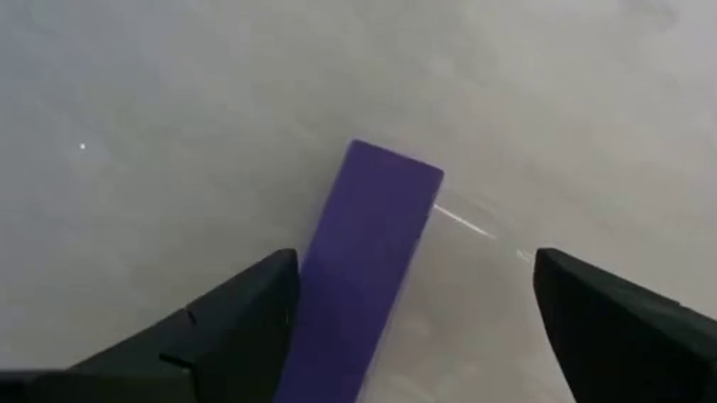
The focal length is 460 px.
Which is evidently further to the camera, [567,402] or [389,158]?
[567,402]

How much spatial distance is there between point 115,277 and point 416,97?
9.5cm

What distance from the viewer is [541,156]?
133 millimetres

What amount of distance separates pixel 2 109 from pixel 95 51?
0.092ft

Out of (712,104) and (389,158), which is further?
(712,104)

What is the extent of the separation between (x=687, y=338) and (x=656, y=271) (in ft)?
0.27

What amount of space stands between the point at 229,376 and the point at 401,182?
0.06 meters

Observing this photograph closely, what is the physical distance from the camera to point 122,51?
0.13 m

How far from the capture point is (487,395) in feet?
0.43

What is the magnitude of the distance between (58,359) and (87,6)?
0.308ft

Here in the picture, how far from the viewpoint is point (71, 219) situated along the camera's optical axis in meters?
0.12

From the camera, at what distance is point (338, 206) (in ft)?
0.36

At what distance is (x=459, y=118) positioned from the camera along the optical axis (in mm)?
132

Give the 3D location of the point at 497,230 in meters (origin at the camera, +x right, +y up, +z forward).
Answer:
(0.040, -0.008, 0.131)

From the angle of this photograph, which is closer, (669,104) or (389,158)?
(389,158)

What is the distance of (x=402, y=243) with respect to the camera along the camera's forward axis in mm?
109

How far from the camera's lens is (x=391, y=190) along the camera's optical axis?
4.34 inches

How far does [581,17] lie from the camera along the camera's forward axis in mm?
135

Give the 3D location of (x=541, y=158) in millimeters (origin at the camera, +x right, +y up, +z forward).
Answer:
(54, 13, 133)

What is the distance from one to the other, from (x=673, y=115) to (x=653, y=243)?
1.58 inches

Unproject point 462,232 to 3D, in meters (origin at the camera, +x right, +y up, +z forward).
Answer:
(0.030, -0.009, 0.131)
